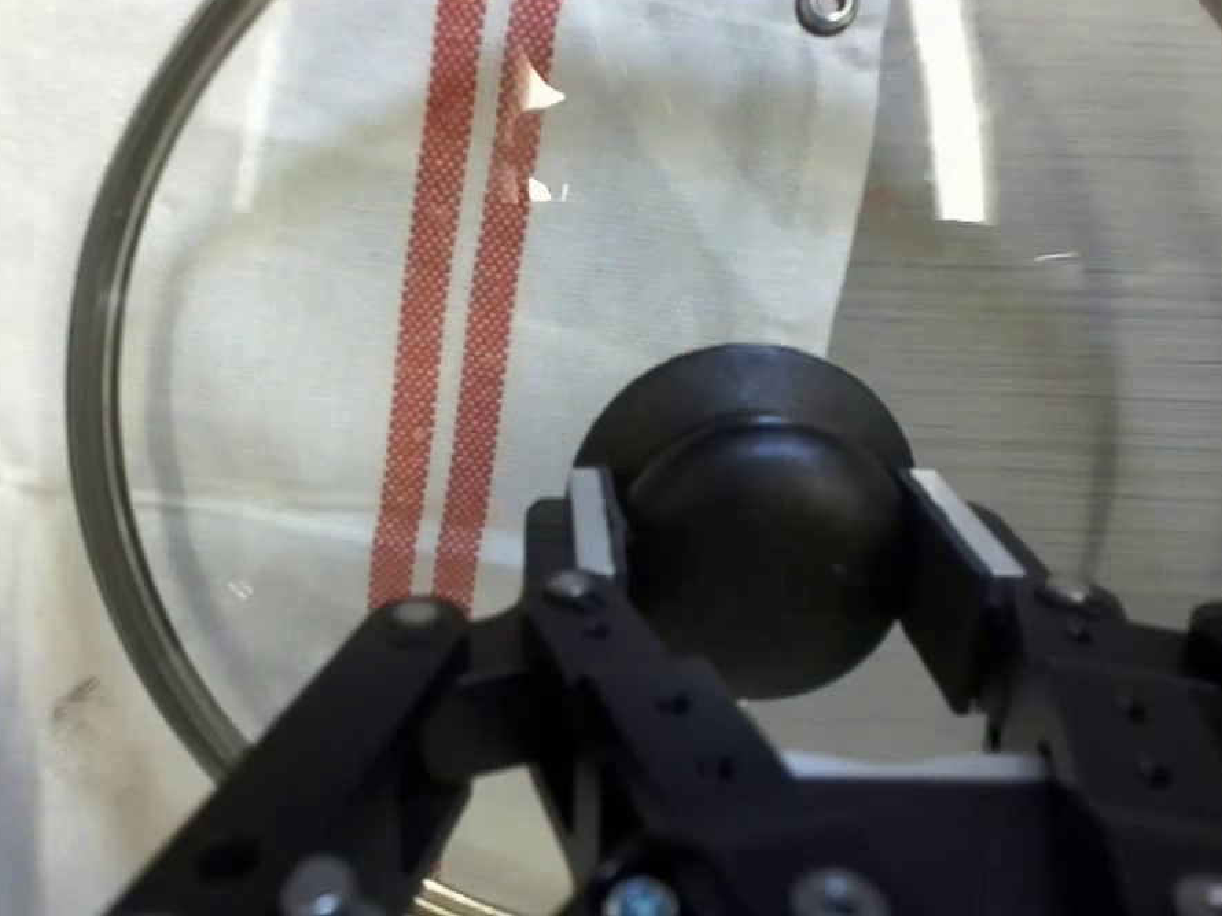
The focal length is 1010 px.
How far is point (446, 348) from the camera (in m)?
0.221
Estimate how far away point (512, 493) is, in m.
0.230
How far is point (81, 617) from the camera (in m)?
0.237
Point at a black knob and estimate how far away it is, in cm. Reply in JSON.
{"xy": [761, 560], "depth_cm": 14.8}
